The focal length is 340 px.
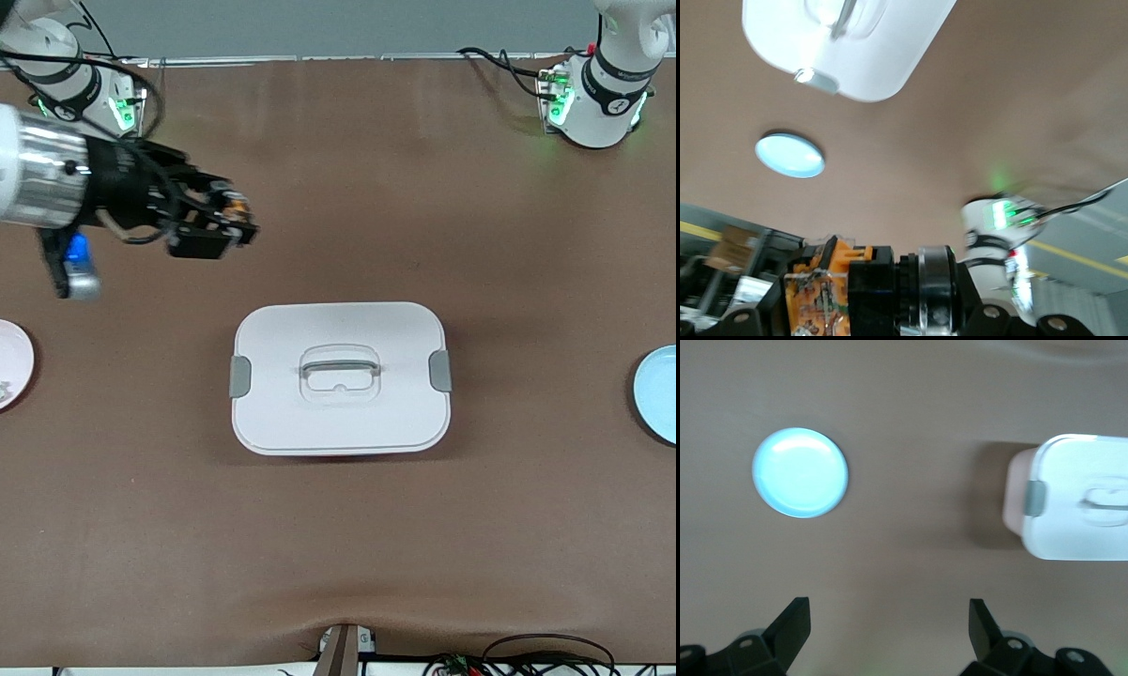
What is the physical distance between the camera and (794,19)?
432mm

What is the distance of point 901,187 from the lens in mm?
1035

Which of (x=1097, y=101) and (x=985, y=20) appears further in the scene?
(x=1097, y=101)

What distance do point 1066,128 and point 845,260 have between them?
2.428 ft

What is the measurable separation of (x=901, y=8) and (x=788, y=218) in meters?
1.094

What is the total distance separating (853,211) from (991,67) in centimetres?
74.6

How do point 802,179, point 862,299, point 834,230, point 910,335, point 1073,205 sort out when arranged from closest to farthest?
point 862,299, point 910,335, point 1073,205, point 802,179, point 834,230

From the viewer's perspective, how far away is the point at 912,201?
1096 millimetres

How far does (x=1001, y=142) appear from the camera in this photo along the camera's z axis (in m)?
0.814

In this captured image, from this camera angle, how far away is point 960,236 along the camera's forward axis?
1.267m

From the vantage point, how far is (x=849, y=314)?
12.6 cm

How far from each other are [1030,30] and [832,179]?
702 mm

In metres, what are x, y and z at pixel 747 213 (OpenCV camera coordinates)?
(-0.623, 0.180, 1.333)

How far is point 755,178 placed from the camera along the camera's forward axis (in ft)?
3.619

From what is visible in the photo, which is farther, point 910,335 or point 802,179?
point 802,179

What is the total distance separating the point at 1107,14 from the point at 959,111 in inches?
12.58

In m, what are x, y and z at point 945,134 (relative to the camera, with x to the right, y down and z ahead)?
(0.099, -0.082, 0.815)

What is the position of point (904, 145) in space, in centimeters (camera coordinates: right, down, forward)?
(0.1, -5.9, 86.8)

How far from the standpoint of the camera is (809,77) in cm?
51.0

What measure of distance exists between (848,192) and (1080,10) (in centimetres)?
80.5

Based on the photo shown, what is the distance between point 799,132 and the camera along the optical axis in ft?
2.875

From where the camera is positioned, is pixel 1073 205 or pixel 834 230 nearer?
pixel 1073 205

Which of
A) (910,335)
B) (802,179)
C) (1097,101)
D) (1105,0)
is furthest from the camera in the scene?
(802,179)
